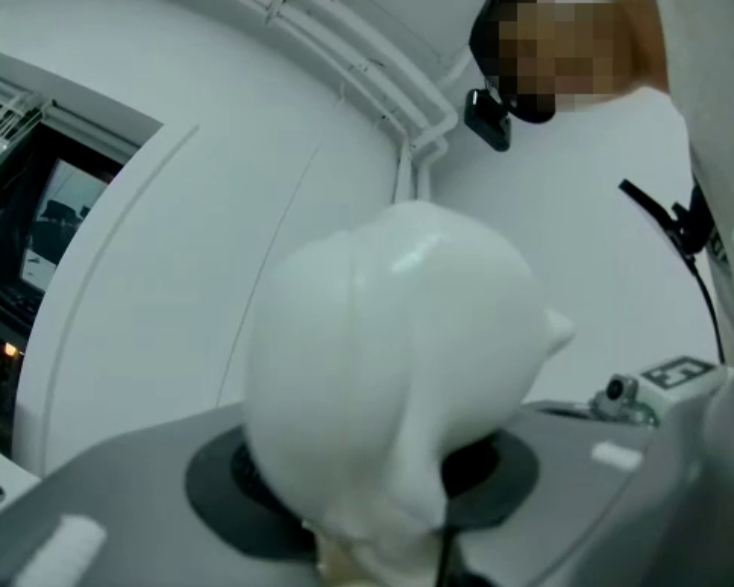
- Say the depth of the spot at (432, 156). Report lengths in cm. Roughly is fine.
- 142 cm
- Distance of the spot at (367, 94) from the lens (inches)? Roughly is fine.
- 43 in
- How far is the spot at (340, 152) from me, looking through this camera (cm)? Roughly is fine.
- 102 cm
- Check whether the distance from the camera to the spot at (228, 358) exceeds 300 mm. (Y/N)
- Y
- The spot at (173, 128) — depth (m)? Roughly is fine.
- 0.52 m
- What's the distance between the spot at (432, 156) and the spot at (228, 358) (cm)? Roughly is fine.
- 166 cm
